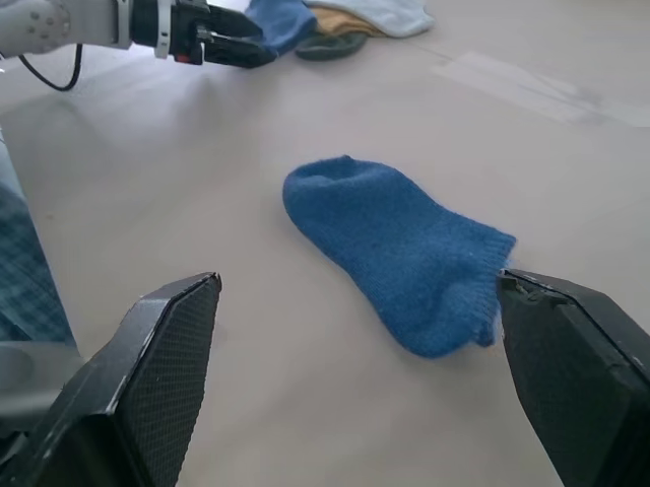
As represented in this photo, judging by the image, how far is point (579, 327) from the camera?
67mm

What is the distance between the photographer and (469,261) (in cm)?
21.3

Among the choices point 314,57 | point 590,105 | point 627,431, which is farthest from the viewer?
point 314,57

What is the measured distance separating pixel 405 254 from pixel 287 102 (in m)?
0.209

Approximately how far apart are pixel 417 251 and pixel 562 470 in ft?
0.520

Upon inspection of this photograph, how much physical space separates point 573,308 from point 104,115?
43.1cm

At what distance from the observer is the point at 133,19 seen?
0.362m

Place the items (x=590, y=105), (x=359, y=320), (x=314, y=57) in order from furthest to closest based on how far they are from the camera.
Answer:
(x=314, y=57) > (x=590, y=105) > (x=359, y=320)

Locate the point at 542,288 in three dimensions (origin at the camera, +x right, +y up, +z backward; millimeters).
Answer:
(45, -9, -81)

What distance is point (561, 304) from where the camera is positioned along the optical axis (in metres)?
0.074

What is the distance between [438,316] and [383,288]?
3.1 centimetres

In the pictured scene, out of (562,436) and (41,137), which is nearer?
(562,436)

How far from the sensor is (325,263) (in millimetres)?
238

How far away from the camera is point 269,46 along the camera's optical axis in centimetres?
42.5

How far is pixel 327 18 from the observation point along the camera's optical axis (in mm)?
440

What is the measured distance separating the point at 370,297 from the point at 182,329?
0.148m

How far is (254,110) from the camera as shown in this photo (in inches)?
14.35

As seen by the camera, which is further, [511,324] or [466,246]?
[466,246]

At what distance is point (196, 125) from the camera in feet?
1.178

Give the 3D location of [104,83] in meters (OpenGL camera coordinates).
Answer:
(-0.237, 0.175, -0.435)

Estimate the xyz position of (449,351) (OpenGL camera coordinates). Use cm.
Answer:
(5.9, -5.0, -18.5)

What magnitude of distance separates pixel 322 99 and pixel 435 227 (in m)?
0.185
